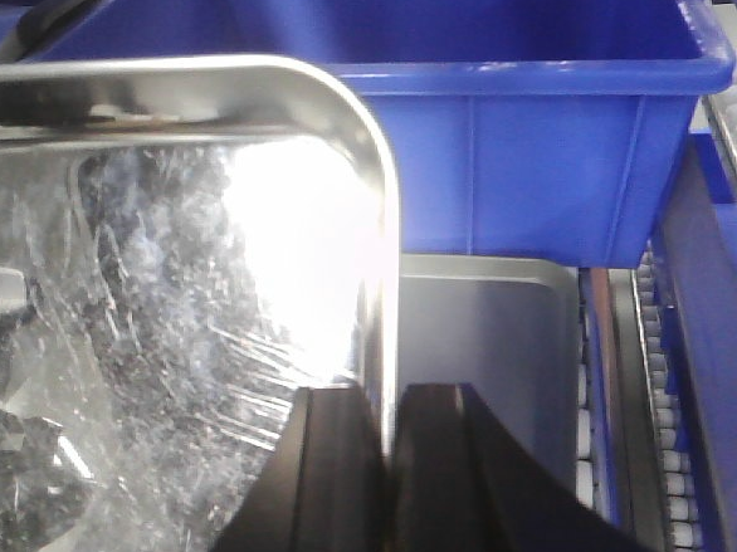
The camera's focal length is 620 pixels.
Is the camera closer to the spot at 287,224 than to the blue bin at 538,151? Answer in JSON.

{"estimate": true}

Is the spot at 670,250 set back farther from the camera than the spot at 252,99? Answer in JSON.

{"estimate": true}

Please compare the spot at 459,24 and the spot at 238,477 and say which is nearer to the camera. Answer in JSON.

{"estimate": "spot at 238,477"}

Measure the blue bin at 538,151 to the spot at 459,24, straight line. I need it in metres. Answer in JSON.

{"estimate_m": 0.341}

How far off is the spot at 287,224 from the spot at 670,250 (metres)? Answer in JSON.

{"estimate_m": 0.330}

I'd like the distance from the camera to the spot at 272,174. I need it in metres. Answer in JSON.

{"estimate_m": 0.172}

